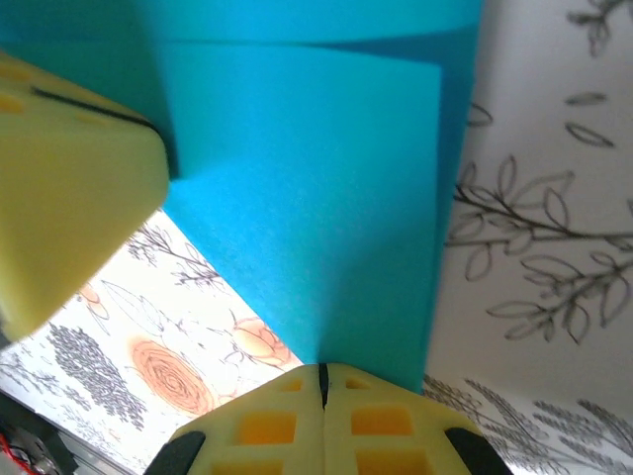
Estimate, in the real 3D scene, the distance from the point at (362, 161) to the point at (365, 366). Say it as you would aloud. two inches
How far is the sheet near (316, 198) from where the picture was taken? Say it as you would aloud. three inches
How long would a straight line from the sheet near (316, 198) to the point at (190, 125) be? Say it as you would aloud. one inch
